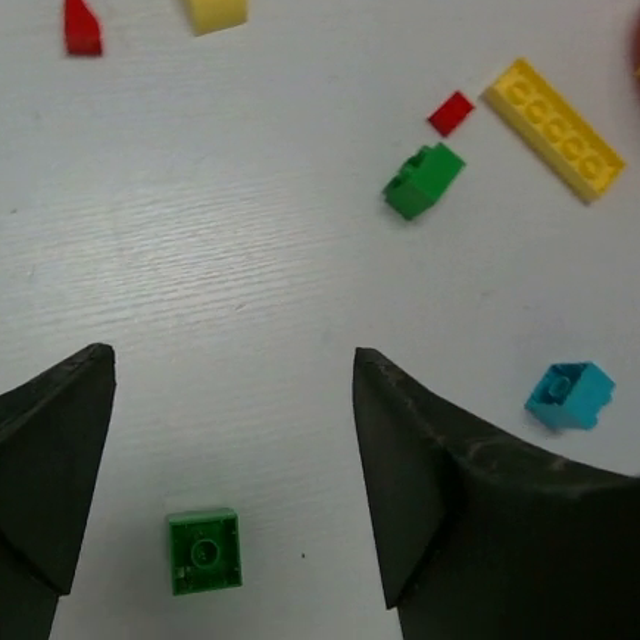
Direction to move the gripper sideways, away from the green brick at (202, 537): right.
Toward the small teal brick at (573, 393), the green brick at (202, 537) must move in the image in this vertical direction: up.
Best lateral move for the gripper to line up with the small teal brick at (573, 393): right.
